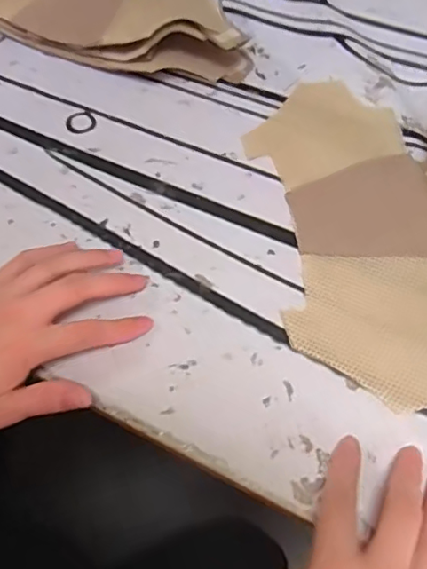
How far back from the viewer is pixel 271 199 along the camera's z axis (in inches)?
19.44

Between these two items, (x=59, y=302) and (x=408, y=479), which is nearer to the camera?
(x=408, y=479)

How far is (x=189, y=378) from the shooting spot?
16.71 inches

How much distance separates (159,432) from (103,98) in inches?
13.60

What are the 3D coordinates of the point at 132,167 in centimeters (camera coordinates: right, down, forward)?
(-7.5, -11.1, 52.5)

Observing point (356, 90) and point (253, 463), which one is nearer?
point (253, 463)

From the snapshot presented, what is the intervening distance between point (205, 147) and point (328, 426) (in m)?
0.273

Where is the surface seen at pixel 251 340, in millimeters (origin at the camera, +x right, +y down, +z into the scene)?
(29, 40, 434)

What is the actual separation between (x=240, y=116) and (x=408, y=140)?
162mm

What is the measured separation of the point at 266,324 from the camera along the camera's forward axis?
1.442 feet

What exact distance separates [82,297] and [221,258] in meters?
0.118

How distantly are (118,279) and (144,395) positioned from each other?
0.089 m

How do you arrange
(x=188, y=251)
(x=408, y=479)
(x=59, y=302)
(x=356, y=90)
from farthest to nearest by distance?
(x=356, y=90)
(x=188, y=251)
(x=59, y=302)
(x=408, y=479)

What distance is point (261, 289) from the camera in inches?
17.88

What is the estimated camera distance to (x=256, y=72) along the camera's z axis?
1.898ft

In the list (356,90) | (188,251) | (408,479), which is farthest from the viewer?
(356,90)

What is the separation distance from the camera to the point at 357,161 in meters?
0.499

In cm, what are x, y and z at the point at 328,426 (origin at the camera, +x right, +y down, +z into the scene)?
(7.8, 9.4, 40.2)

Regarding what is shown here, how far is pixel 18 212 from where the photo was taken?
19.92 inches

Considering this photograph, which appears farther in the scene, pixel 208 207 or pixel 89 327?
pixel 208 207

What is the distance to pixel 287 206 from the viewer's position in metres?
0.489

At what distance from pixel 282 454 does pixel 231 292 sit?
125mm

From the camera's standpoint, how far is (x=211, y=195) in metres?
0.506
